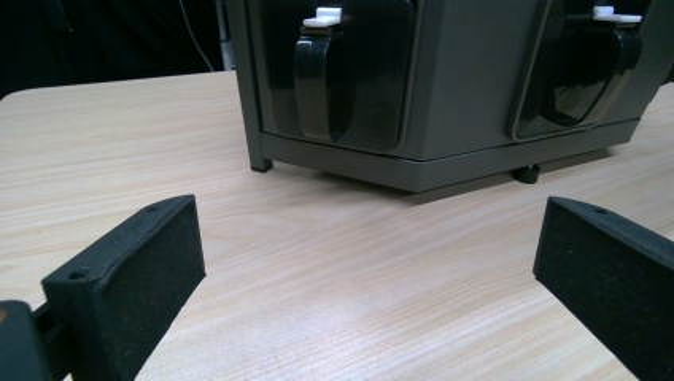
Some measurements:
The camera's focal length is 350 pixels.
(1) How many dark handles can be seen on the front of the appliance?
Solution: Two
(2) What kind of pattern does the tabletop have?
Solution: Light wood grain
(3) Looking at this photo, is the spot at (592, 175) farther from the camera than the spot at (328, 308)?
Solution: yes
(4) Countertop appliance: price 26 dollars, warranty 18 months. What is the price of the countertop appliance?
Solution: 26 dollars
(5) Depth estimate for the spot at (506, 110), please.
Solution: approximately 137 millimeters
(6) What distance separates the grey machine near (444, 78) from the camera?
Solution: approximately 116 millimeters
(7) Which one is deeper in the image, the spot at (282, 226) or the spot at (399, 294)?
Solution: the spot at (282, 226)
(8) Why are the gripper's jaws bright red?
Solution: The gripper's jaws aren't red; they are black.
